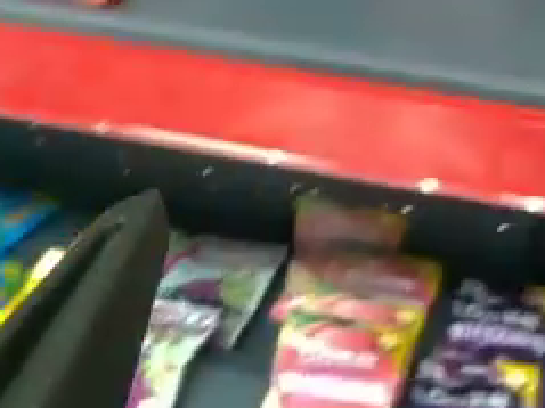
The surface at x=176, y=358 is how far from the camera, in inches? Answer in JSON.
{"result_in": 26.3}
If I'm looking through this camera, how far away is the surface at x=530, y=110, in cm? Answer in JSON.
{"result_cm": 28.3}
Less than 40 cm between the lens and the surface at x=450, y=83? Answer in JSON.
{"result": true}
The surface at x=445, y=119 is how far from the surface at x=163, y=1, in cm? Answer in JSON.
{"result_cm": 14.7}
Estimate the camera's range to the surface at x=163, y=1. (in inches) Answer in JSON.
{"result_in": 14.2}
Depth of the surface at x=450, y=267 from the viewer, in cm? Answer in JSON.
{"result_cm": 73.0}
